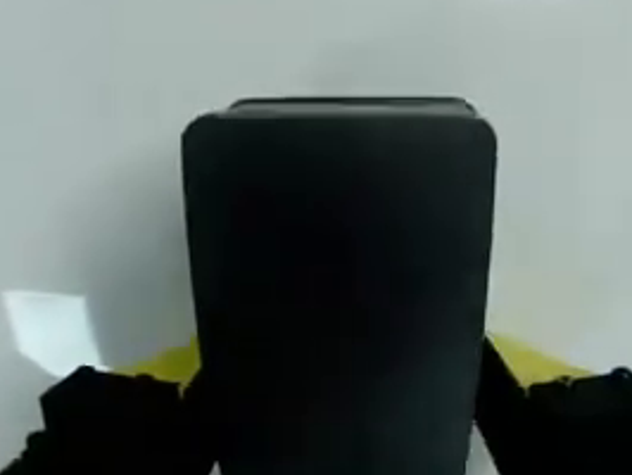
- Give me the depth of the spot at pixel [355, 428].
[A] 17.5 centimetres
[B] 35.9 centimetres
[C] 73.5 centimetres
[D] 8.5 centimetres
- D
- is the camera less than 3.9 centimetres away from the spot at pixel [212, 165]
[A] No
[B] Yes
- A
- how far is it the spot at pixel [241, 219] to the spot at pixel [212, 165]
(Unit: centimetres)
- 0.9 centimetres
